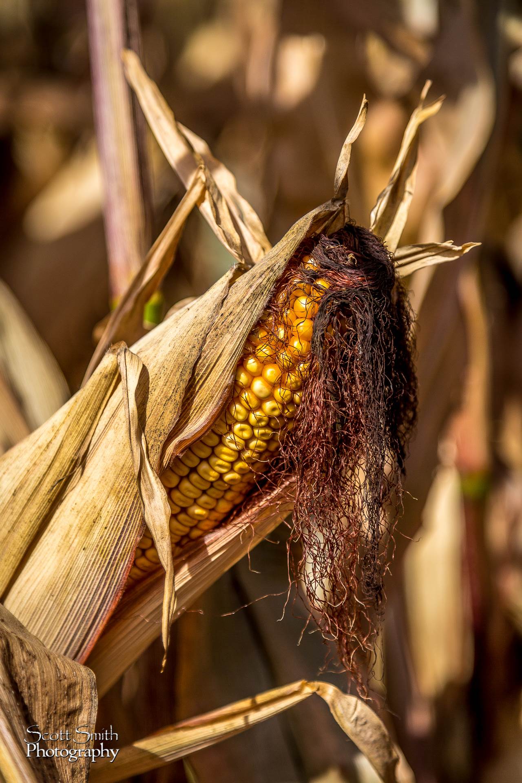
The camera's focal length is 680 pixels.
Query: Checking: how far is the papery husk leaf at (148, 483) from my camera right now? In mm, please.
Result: 242 millimetres
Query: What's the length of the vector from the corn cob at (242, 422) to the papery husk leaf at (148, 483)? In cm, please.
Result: 4.0 centimetres
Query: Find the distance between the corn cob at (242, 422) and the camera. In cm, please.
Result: 24.8 centimetres
